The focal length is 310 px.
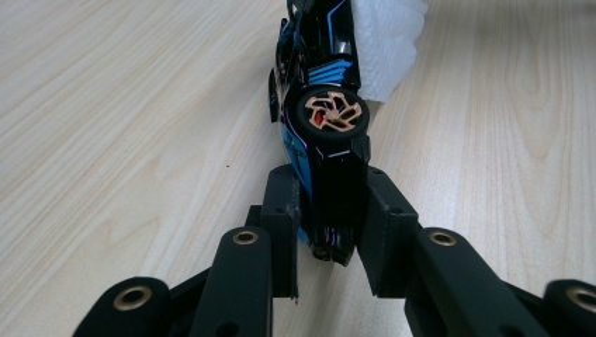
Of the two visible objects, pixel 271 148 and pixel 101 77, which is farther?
pixel 101 77

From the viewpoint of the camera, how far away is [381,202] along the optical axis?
7.6 centimetres

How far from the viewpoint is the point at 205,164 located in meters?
0.162

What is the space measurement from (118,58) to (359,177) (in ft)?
0.706

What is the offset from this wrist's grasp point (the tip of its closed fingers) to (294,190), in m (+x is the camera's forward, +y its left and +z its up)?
(-0.030, 0.011, 0.002)

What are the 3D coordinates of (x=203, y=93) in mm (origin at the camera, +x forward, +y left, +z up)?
(193, 60, 48)

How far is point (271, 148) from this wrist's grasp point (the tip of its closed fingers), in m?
0.061

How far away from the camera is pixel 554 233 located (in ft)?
0.436

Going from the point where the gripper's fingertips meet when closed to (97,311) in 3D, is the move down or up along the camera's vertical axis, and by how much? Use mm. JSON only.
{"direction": "down", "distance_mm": 17}

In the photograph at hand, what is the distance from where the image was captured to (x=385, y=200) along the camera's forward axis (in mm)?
77

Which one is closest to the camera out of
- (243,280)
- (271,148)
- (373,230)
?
(243,280)

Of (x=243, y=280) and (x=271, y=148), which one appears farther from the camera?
(x=271, y=148)

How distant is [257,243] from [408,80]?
164mm

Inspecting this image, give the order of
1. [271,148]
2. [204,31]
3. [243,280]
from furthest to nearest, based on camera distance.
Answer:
1. [204,31]
2. [271,148]
3. [243,280]

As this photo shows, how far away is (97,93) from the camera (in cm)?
19.8

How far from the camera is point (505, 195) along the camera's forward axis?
0.144 metres

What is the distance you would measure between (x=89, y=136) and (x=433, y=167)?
193 millimetres

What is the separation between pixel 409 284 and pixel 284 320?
0.207 ft

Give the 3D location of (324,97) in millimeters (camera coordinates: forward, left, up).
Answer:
(83, -7, 19)

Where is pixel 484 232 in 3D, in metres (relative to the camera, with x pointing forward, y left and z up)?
(0.135, -0.083, -0.028)

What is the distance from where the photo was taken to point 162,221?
14.5cm

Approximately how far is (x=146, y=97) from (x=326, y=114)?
156 millimetres

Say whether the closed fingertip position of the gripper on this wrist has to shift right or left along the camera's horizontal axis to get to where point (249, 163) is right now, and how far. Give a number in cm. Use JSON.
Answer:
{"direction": "left", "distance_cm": 3.5}

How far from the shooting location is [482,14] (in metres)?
0.229

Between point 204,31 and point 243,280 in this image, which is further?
point 204,31

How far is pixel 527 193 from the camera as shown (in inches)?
5.70

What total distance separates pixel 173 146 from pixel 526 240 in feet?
0.585
